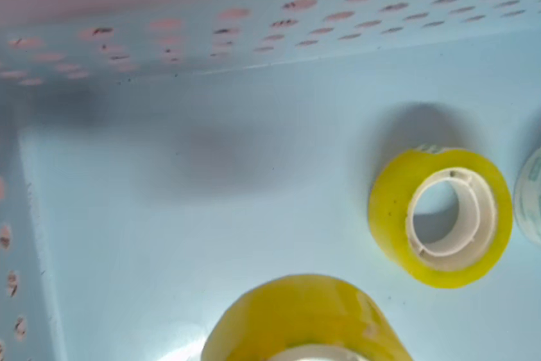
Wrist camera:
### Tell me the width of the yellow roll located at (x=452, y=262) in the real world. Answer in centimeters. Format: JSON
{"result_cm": 5.1}

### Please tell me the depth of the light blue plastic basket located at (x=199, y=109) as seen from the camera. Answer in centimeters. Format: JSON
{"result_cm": 15.9}

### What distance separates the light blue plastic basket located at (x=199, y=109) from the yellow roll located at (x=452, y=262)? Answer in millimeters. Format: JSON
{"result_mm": 108}

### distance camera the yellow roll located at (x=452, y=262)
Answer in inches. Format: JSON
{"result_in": 6.3}

